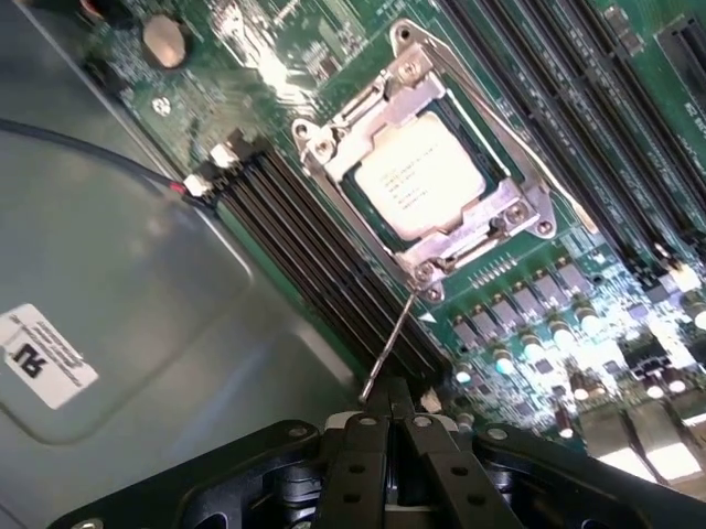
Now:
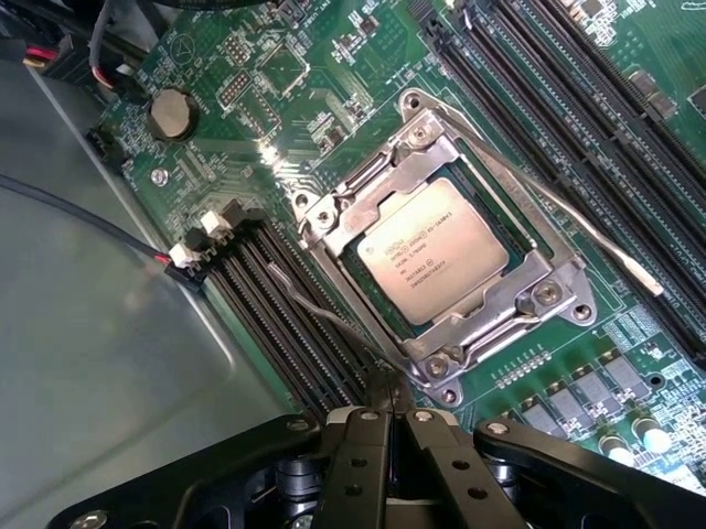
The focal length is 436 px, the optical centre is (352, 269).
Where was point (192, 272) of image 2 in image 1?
[207, 199]
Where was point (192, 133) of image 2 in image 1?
[188, 62]
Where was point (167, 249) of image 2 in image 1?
[179, 177]
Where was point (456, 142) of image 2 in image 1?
[443, 77]
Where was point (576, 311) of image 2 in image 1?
[539, 226]
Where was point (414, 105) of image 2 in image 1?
[404, 36]
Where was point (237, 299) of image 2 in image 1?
[249, 219]
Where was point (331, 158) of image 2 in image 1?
[327, 88]
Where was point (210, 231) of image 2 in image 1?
[220, 163]
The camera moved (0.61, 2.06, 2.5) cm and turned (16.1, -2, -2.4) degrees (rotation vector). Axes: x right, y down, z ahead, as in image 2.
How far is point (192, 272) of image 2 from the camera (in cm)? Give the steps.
In image 1: (207, 199)
Lens distortion: small
Without the rotation = (207, 199) rotated by (-16.1, 2, 2.4) degrees = (225, 317)
Parallax in y = 317 - 272 = 45 px
Pixels from centre = 317 - 269 = 48 px
Depth = (focal length × move down - pixels from centre × move ahead) / parallax = (436 × 2.06 - 48 × 2.5) / 45 = (898.16 - 120) / 45 = 778.16 / 45 = 17.3 cm
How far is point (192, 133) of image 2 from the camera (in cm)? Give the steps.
In image 1: (188, 62)
Lens distortion: small
Without the rotation = (188, 62) rotated by (-16.1, 2, 2.4) degrees = (224, 194)
Parallax in y = 194 - 133 = 61 px
Pixels from centre = 194 - 269 = -75 px
Depth = (focal length × move down - pixels from centre × move ahead) / parallax = (436 × 2.06 - (-75) × 2.5) / 61 = (898.16 - (-187.5)) / 61 = 1085.66 / 61 = 17.8 cm
